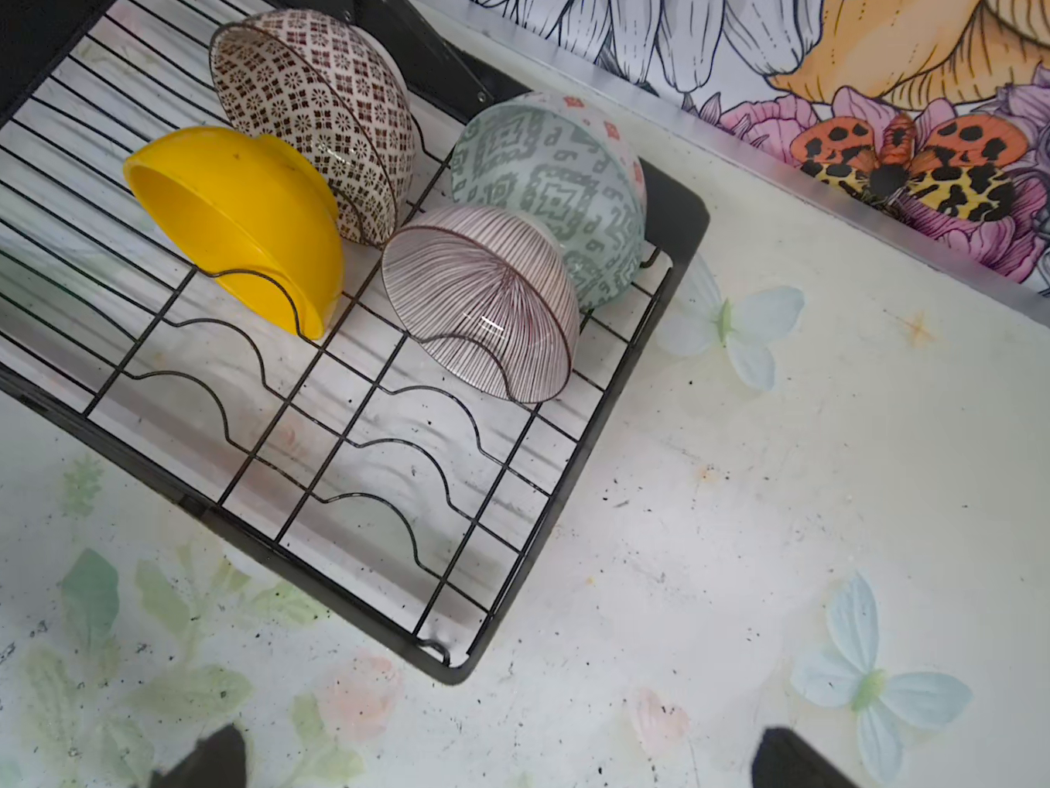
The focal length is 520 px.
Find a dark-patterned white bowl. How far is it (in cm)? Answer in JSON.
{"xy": [320, 107], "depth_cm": 25.3}
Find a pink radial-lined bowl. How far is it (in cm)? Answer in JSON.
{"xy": [479, 300], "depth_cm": 31.4}
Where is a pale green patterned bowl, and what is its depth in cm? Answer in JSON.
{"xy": [552, 180], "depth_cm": 25.7}
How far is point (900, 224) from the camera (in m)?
0.409
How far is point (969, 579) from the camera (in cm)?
34.6
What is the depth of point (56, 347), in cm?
31.6
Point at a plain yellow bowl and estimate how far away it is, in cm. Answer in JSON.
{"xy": [239, 219], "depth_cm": 22.6}
